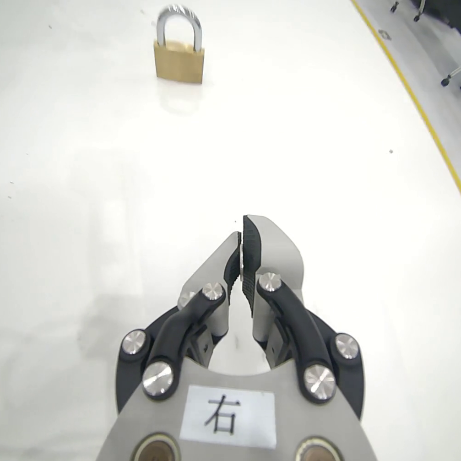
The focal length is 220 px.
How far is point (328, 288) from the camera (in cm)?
18.0
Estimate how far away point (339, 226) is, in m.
0.199
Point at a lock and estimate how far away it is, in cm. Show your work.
Location: (178, 64)
Endpoints: (154, 41), (201, 45)
Size in the image = √((201 − 154)² + (45 − 41)²) = 47 px
Real size ≈ 4.1 cm
Distance from the camera = focal length × real size ÷ size in the image = 220 × 4.1 ÷ 47 = 19.2 cm
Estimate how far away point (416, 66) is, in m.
1.752
